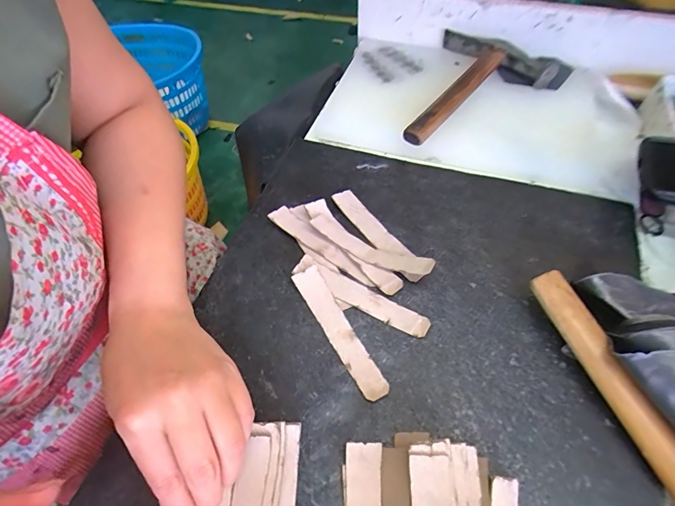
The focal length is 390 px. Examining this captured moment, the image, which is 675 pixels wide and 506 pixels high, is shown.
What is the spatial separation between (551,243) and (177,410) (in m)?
0.316

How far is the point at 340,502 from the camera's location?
235mm

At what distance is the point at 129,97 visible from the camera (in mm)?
303

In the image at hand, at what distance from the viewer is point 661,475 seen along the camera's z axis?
0.231 metres

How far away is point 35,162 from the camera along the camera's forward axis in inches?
7.25

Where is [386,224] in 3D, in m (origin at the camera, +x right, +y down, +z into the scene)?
(0.046, -0.026, 0.360)

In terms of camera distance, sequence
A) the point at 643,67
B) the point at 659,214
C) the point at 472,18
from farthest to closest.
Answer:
the point at 472,18
the point at 643,67
the point at 659,214

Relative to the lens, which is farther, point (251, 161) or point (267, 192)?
point (251, 161)

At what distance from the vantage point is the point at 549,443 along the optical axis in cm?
24.9

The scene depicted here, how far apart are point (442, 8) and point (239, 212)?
1.031 metres

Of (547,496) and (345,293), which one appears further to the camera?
(345,293)

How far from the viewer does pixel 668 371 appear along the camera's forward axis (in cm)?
23.0

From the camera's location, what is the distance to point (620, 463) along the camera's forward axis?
0.791 feet

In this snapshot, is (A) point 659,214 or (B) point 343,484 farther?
(A) point 659,214

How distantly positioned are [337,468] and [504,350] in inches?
5.73

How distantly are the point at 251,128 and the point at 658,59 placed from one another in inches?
19.72

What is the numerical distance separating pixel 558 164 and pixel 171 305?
0.397 meters

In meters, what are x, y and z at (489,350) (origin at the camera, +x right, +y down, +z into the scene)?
(0.113, 0.073, 0.286)

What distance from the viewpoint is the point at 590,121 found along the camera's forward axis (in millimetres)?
429

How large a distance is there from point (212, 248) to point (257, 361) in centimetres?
17.6

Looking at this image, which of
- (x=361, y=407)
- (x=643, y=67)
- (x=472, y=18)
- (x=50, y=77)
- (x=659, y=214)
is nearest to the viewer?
(x=50, y=77)

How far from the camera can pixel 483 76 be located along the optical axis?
43.7 cm

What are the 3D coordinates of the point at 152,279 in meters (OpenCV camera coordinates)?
(-0.124, 0.018, 0.258)
